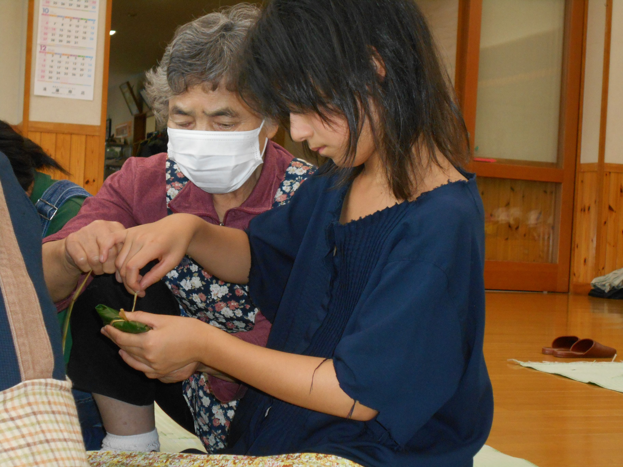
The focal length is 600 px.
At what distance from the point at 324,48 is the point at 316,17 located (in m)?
0.05

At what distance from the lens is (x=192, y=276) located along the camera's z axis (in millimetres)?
1318

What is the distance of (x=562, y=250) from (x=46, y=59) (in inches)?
176

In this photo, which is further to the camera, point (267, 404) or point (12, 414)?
point (267, 404)

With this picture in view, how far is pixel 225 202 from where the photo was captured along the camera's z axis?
1477 mm

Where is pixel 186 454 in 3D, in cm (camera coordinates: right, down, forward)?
(-19, 33, 89)

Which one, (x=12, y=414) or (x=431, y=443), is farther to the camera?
(x=431, y=443)

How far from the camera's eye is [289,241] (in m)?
1.13

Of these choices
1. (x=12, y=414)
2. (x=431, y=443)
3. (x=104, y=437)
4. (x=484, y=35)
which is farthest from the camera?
(x=484, y=35)

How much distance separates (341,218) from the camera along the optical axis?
103cm

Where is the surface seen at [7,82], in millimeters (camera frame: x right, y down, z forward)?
(-1955, -970, 3838)

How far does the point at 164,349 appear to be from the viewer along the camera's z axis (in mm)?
815

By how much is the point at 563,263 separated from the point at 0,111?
15.5 feet

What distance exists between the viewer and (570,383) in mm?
2240

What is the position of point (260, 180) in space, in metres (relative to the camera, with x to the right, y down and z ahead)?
(-0.12, -0.13, 1.43)

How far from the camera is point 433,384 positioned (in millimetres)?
750

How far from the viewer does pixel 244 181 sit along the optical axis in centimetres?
144

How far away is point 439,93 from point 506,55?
4788 millimetres

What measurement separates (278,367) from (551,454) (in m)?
1.01

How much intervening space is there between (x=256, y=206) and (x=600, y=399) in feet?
4.66

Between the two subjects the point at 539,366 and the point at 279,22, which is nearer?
the point at 279,22

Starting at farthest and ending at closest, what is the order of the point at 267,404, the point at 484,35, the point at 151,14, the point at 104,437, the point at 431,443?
the point at 151,14, the point at 484,35, the point at 104,437, the point at 267,404, the point at 431,443

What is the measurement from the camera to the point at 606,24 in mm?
5254
